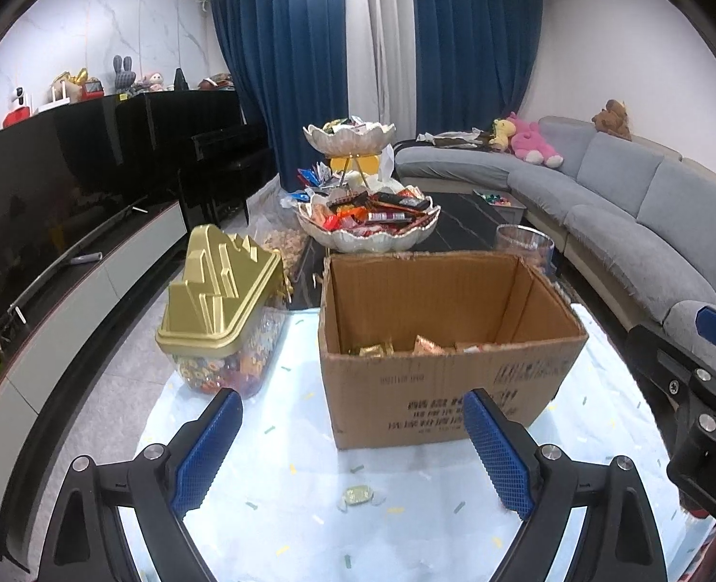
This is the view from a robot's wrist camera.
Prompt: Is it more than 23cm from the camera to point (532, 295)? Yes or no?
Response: yes

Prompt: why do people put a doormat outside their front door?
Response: so people can wipe their shoes and keep dirt from getting inside.

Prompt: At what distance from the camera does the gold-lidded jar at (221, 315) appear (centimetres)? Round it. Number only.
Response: 30

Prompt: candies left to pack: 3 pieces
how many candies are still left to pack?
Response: 3 pieces

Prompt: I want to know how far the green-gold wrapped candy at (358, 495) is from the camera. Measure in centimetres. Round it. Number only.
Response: 23

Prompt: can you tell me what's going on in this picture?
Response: a gripper is held over a table in a living room, with an open cardboard box, a gold-lidded container and a tiered dish of wrapped snacks, and a grey sofa and blue curtains behind.

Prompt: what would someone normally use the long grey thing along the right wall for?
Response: sitting or lounging on

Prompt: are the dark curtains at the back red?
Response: no, they're blue

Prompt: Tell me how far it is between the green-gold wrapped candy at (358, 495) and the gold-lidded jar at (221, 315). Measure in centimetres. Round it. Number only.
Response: 24

